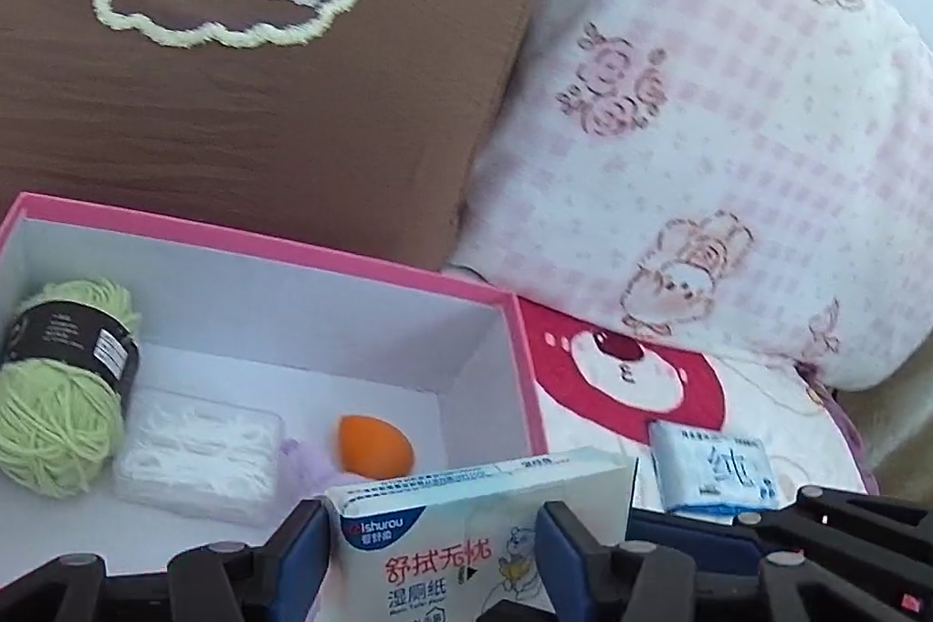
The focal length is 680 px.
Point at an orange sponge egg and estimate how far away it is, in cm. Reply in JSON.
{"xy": [375, 445], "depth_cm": 38.7}
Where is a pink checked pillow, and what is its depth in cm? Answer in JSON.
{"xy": [743, 114], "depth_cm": 45.2}
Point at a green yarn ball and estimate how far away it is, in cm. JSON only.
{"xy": [58, 388], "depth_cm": 28.6}
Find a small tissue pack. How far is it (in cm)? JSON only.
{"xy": [716, 475], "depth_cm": 49.4}
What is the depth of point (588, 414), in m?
0.51
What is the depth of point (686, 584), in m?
0.09
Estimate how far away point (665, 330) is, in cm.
58.7
